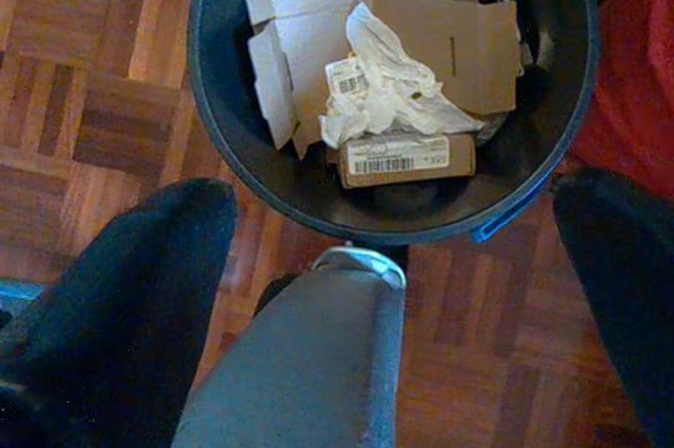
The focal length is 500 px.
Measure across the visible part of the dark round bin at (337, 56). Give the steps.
Real size ≈ 28.7 cm
Edge pixels: (188, 56), (597, 56)
Size in pixels = 597 - 188 = 409 px
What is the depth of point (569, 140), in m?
0.349
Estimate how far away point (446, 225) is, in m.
0.351
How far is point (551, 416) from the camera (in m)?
0.635
